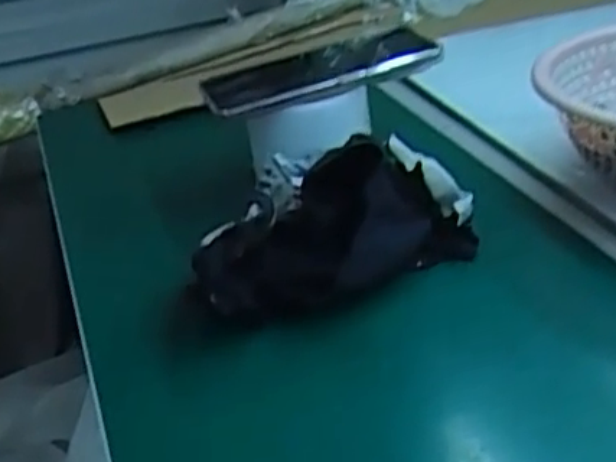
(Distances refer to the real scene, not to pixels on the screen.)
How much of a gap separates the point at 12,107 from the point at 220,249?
1.461 ft

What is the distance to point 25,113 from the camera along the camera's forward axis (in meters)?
0.835

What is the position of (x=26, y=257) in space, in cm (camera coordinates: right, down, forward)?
(-37.2, 3.5, 117.2)

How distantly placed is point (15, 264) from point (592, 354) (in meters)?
0.871

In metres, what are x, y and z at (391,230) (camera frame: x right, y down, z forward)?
(0.049, 0.000, 0.506)

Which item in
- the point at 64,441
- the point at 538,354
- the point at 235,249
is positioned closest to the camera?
the point at 235,249

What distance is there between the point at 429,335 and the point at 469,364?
0.104ft

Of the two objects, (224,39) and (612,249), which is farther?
(224,39)

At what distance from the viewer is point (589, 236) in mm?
507

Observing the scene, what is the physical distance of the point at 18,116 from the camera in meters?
0.838

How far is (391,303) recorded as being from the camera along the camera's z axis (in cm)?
49.9

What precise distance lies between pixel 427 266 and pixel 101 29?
69.2 centimetres

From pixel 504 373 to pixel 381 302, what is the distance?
0.091 meters

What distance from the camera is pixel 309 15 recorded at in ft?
2.945

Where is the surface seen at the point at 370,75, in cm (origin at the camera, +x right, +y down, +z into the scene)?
(4.1, -10.3, 57.9)

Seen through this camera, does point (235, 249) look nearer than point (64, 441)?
Yes

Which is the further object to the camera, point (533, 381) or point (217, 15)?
point (217, 15)

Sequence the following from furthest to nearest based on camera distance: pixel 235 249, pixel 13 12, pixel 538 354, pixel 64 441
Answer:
1. pixel 13 12
2. pixel 64 441
3. pixel 538 354
4. pixel 235 249

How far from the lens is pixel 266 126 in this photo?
57.2cm

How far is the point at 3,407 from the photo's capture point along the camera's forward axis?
86.3cm

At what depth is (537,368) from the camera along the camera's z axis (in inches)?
20.28

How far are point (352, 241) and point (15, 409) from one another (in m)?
0.530

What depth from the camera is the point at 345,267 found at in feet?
1.550
